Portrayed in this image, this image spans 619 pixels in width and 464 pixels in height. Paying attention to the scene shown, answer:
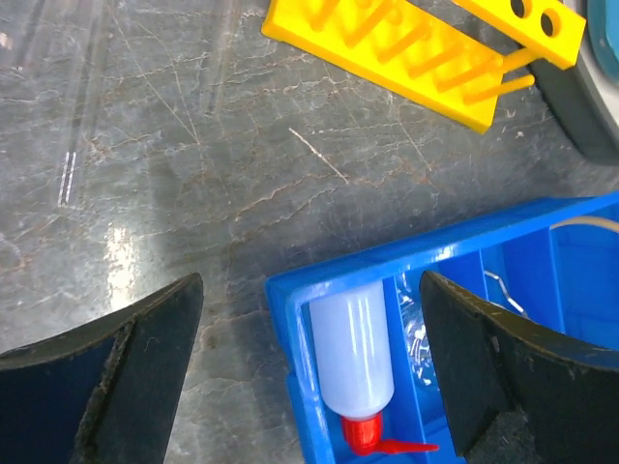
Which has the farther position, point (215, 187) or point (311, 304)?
point (215, 187)

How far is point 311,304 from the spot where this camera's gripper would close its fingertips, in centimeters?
12.8

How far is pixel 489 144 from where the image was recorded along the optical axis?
388 mm

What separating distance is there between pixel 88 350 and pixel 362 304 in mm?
217

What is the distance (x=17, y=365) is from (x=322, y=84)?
305mm

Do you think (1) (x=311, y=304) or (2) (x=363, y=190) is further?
(2) (x=363, y=190)

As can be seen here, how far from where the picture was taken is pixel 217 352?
30.2 centimetres

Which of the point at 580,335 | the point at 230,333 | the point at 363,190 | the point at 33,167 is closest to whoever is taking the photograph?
the point at 33,167

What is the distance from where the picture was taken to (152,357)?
10.2cm

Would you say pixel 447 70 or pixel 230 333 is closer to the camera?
pixel 230 333

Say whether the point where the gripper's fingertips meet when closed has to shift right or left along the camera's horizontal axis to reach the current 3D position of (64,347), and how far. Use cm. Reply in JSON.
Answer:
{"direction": "left", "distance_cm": 5.0}

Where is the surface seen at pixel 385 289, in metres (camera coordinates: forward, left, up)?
(0.290, -0.054, -0.043)

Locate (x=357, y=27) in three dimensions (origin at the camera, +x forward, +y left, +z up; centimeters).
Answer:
(29.5, -3.3, 16.2)

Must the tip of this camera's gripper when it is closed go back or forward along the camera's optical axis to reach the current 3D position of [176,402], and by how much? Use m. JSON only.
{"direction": "back", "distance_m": 0.029}

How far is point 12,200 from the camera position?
25.1 cm

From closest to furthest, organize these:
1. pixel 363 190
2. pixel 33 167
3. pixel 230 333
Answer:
1. pixel 33 167
2. pixel 230 333
3. pixel 363 190

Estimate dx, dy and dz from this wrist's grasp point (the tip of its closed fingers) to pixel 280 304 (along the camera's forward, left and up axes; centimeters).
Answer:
(10.0, 2.1, -2.8)

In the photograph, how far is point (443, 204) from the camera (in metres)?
0.37

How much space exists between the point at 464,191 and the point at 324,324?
8.23 inches

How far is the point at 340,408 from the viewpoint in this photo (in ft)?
0.91

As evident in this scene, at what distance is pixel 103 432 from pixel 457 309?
9.3 cm

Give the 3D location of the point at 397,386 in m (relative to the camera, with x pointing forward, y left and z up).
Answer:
(0.313, -0.068, -0.127)

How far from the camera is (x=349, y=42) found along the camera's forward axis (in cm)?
30.9

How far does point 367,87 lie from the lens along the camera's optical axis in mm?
337

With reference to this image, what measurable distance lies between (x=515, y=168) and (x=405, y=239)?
0.532 feet

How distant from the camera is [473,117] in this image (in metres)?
0.36
